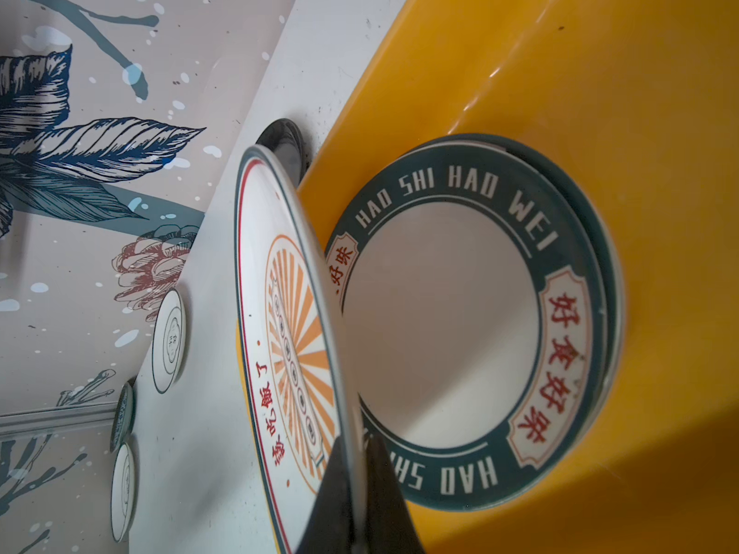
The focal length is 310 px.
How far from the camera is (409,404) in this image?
0.18 m

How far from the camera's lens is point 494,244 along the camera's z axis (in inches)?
6.07

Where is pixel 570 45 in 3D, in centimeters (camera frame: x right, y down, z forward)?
(10.9, -11.8, 17.1)

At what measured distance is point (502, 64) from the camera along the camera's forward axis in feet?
0.63

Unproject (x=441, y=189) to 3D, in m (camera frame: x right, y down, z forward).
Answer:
(0.040, -0.046, 0.175)

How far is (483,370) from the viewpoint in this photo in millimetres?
152

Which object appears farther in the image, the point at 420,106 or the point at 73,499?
the point at 73,499

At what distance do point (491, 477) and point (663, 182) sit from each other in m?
0.14

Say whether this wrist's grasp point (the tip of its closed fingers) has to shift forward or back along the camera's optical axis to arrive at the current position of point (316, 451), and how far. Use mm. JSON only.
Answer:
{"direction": "forward", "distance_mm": 45}

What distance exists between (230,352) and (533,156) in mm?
409

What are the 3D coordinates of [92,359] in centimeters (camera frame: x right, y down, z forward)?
(-63.4, 17.6, 69.0)

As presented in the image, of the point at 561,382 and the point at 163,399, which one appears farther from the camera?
the point at 163,399

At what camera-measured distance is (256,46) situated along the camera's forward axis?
441 millimetres

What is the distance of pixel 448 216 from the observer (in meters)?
0.17

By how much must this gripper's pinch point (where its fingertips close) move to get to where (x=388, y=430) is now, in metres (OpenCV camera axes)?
(0.015, 0.036, 0.090)

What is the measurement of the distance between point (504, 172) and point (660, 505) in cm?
14.1

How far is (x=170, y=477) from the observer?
52.2cm

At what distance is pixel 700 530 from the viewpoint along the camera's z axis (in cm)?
11.7

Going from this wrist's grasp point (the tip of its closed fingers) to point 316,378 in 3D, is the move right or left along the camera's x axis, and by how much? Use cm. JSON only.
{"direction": "left", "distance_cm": 1.9}

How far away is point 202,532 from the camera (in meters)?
0.41

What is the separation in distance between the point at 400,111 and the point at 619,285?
147mm

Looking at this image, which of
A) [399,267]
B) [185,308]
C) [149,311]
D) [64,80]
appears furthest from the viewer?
[149,311]

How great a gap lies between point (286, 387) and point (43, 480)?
92.2cm

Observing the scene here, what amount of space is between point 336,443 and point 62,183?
610mm

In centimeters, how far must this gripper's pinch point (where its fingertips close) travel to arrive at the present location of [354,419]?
3.1

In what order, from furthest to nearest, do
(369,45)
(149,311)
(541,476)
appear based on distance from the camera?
(149,311) > (369,45) > (541,476)

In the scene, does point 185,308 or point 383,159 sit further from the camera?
point 185,308
